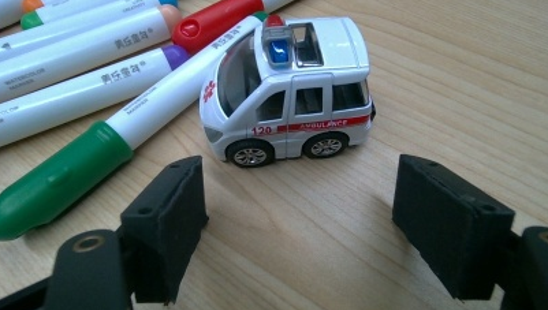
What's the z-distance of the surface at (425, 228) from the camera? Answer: Around 7.6 centimetres
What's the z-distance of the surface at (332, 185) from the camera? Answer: Around 11.1 centimetres
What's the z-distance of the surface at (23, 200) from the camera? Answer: Around 9.4 centimetres
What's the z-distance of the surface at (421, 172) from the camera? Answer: Around 7.7 centimetres
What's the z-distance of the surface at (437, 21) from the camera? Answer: Around 15.9 centimetres
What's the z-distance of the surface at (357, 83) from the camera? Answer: Around 9.5 centimetres
